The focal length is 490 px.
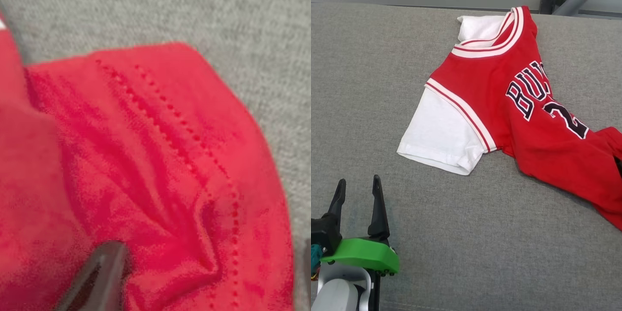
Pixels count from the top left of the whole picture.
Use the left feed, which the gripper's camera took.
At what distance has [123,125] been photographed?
0.344 feet

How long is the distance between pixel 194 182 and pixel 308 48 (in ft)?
0.13

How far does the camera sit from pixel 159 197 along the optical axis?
98 millimetres

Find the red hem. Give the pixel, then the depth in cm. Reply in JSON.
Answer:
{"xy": [198, 187], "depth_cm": 9.4}

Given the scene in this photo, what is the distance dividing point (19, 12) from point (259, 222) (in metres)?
0.08

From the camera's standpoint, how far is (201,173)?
96 millimetres

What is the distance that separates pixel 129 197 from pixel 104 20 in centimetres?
4.5

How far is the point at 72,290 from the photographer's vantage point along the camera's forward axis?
0.09 m

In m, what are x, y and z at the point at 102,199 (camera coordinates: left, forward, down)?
(0.011, 0.103, 0.009)

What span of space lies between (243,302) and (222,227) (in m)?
0.01

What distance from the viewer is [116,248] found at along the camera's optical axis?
0.311 ft

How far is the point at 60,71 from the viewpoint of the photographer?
113mm

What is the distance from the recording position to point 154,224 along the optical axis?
0.321 feet

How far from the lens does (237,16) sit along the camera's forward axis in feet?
0.37

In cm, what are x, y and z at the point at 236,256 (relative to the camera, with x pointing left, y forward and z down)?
(-1.5, 9.0, 1.9)
